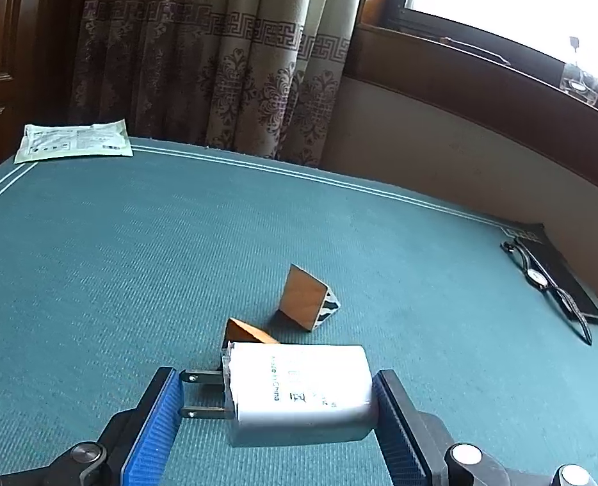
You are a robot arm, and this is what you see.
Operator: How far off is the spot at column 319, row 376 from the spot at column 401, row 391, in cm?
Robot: 2.4
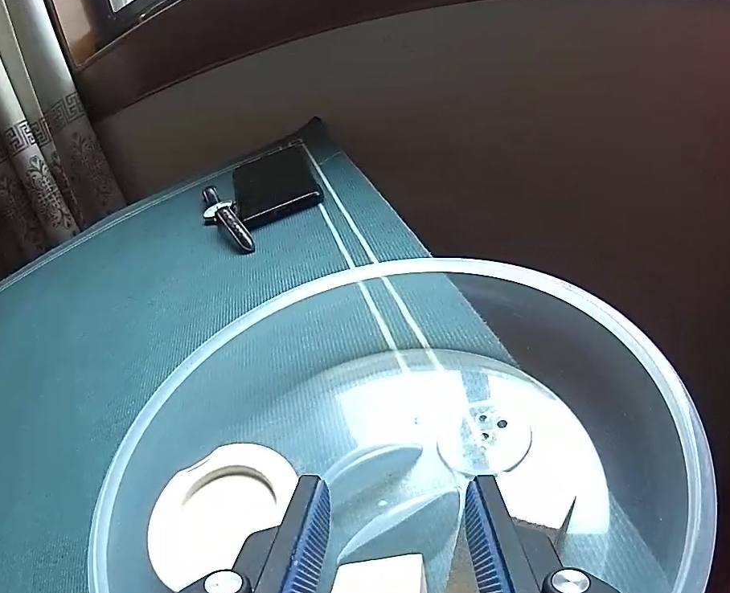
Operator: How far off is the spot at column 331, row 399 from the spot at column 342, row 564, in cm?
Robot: 8.6
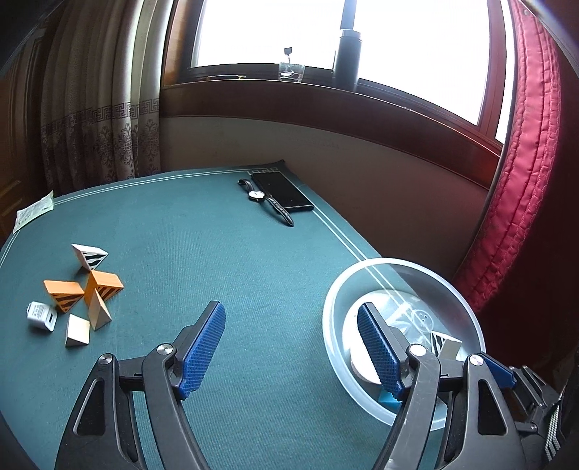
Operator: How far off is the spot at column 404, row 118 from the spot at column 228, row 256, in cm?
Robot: 50.5
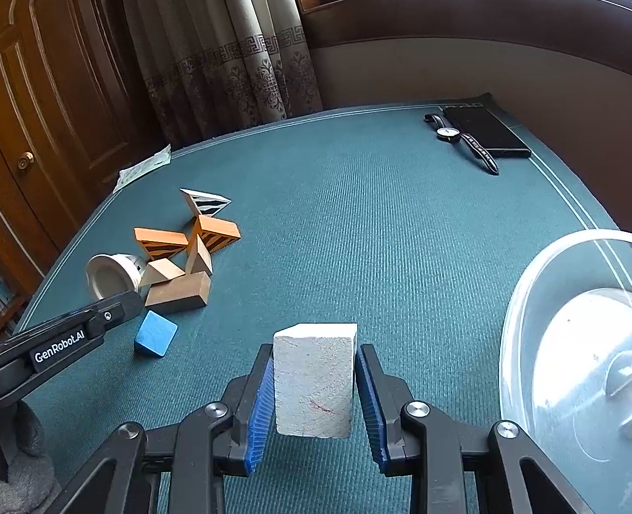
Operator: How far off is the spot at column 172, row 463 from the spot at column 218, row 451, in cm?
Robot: 1.4
